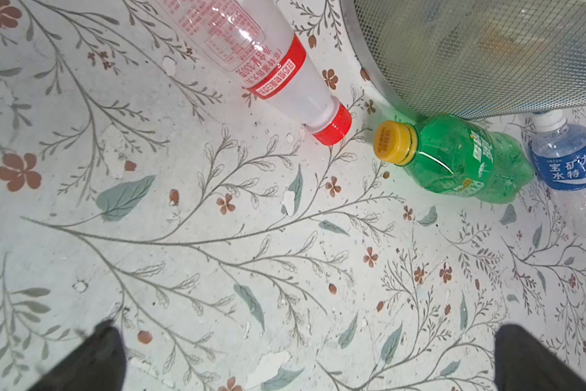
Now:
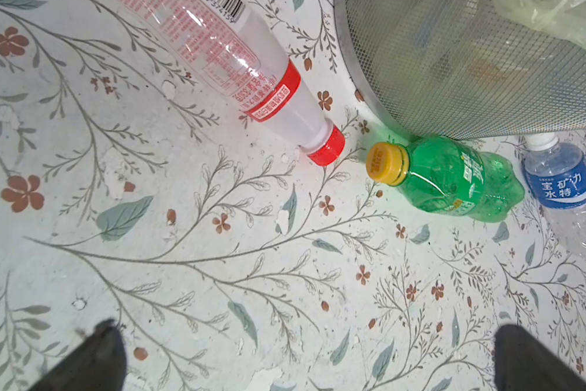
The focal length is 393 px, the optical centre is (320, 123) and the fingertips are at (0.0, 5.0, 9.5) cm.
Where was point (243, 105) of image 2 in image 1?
[247, 81]
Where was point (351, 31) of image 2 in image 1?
[357, 8]
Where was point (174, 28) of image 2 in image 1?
out of view
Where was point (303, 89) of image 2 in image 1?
[308, 65]
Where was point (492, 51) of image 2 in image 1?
[506, 22]
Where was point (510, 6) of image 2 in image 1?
out of view
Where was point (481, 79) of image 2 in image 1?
[493, 53]
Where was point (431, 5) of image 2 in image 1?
out of view
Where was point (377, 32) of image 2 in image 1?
[384, 7]
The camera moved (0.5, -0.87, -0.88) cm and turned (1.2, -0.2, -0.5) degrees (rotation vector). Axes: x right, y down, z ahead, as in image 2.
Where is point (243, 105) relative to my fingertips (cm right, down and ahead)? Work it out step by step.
Match in image 1: (247, 81)
Lens distortion: small, but non-square pixels can throw off triangulation
Depth: about 24.4 cm
Right of the camera = (x - centre x) * depth / focal length = (243 - 320) * 24.4 / 393 = -4.8 cm
Down from the camera = (y - centre y) * depth / focal length = (105 - 123) * 24.4 / 393 = -1.1 cm
Offset = (right, down, depth) - fingertips = (-4.8, -1.1, 24.4) - (0.0, 5.0, 9.5) = (-4.8, -6.1, 14.9) cm
Between the fingers? no
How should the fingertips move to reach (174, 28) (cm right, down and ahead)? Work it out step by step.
Match in image 1: out of view, so can't triangulate
Depth: about 20.4 cm
Right of the camera: about -7.5 cm
Down from the camera: about -4.6 cm
Offset = (right, down, depth) - fingertips = (-7.5, -4.6, 20.4) - (0.0, 5.0, 9.5) = (-7.5, -9.6, 10.9) cm
Between the fingers? no
